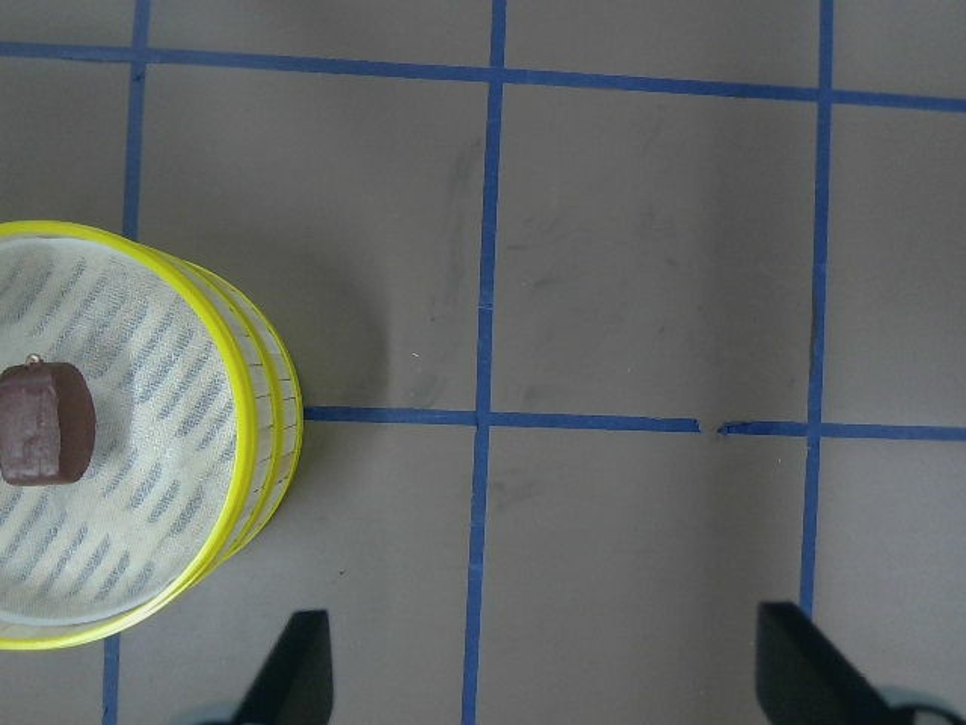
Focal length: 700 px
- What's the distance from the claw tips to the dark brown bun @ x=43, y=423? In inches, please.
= 11.8
